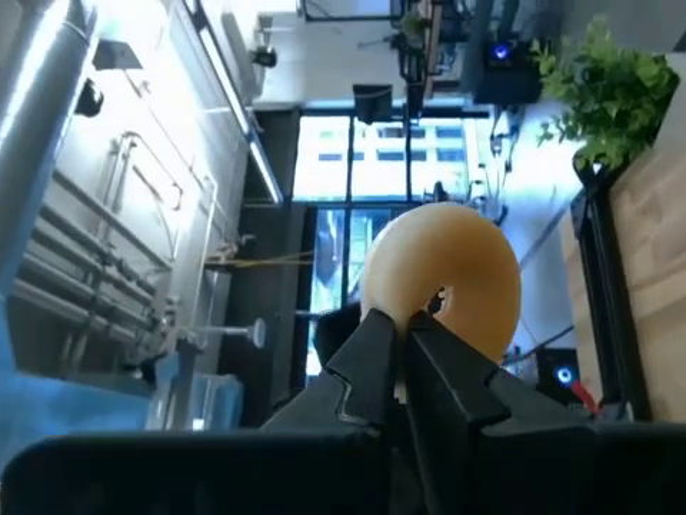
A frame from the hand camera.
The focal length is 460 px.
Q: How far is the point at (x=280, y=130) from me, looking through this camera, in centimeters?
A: 512.8 cm.
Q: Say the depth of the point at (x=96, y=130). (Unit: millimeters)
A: 3073 mm.
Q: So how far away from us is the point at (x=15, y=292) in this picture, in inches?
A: 93.8 in.
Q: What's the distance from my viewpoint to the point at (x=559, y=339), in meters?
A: 2.960 m.
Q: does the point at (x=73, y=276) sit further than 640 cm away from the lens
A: No.
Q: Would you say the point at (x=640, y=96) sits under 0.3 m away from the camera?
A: No.
